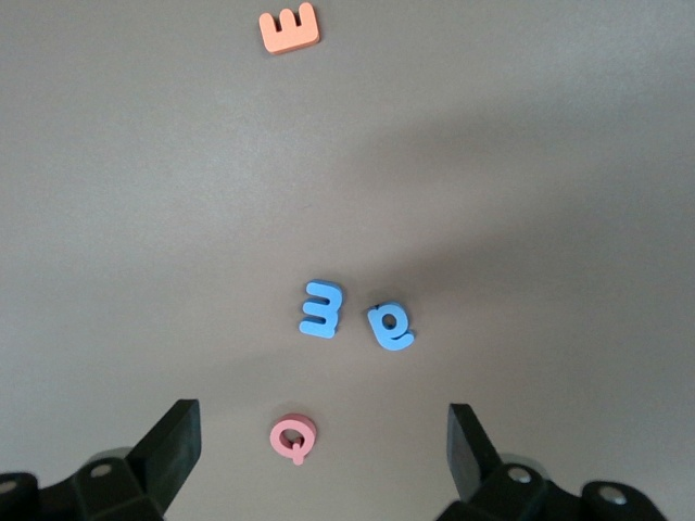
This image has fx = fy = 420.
Which is farther out, the orange letter at (289, 28) or the surface at (122, 497)?
The orange letter at (289, 28).
Does the surface at (8, 364) appear closer to the camera than the surface at (564, 123) in this picture? Answer yes or no.
No.
